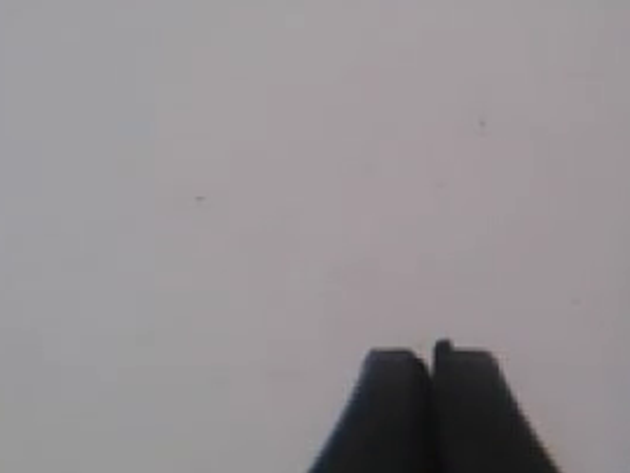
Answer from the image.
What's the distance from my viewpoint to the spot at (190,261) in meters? Looks like 0.315 m.
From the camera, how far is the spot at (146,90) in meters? Roughly 0.370 m.
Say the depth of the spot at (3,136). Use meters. 0.360 m.
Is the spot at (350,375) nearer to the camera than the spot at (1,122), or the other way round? That's the spot at (350,375).
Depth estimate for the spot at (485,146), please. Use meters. Maybe 0.336 m.
